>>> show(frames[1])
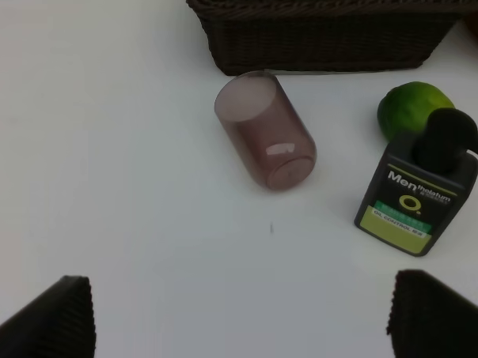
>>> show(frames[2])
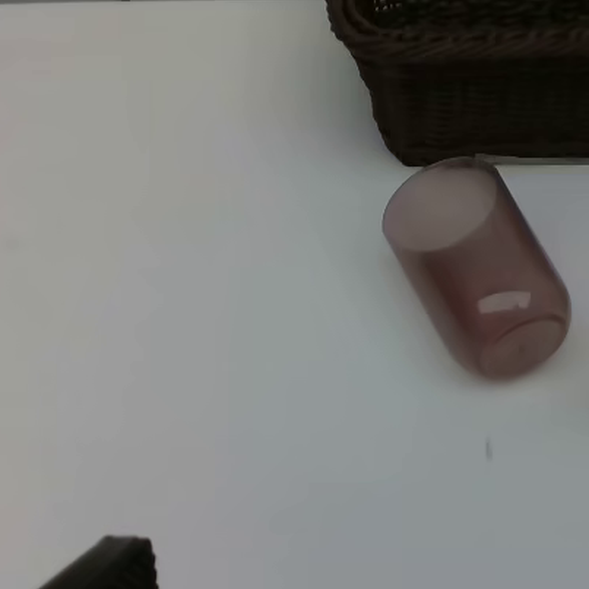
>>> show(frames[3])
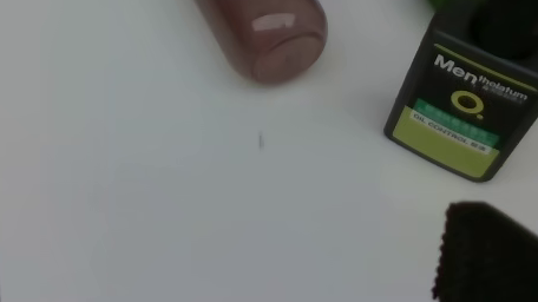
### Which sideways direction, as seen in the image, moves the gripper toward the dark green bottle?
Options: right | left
right

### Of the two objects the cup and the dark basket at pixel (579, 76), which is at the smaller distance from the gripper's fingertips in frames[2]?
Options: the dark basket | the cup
the cup

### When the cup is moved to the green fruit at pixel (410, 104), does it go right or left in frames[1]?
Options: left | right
right

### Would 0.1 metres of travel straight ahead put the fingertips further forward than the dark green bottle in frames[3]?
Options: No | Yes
No

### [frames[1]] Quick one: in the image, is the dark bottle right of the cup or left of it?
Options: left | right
right

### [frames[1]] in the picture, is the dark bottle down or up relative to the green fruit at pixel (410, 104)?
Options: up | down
down

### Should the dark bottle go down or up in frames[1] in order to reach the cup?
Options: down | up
up

